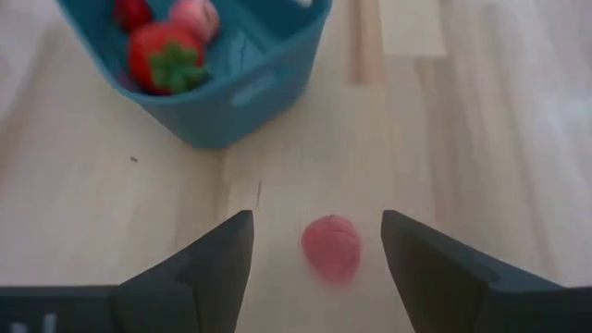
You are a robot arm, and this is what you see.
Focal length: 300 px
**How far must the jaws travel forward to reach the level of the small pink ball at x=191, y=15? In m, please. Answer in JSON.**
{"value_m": 0.102}

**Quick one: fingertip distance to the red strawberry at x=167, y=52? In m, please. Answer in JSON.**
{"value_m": 0.122}

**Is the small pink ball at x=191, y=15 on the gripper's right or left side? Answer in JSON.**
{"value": "left"}

